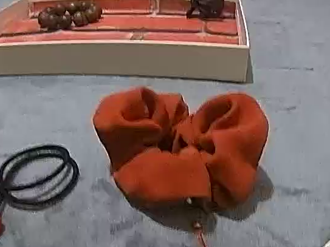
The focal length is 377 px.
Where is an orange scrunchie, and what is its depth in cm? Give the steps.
Position in the image: (183, 149)
Edges: (104, 149), (264, 149)
Span in the image = 264 − 104 = 160 px
Actual span ≈ 9.0 cm
Distance = focal length × actual span / span in the image = 377 × 9.0 / 160 = 21.2 cm
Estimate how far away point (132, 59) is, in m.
0.32
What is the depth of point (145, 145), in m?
0.21
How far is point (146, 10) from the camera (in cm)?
51.4
